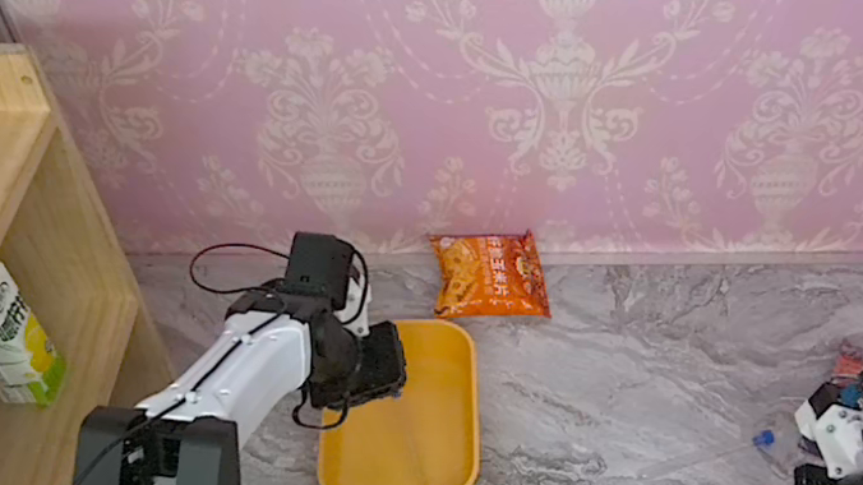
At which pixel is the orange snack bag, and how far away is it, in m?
(478, 273), 1.162 m
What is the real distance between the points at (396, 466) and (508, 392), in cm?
16.7
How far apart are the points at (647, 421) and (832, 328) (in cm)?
27.9
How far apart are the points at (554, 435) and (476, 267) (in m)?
0.24
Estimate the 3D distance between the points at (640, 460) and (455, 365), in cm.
23.2
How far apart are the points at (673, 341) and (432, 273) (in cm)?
31.2
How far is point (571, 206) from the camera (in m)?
1.20
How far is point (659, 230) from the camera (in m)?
1.23
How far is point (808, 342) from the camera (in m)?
1.15
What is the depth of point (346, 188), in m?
1.18
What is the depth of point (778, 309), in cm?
118.8
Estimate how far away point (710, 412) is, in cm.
108.2
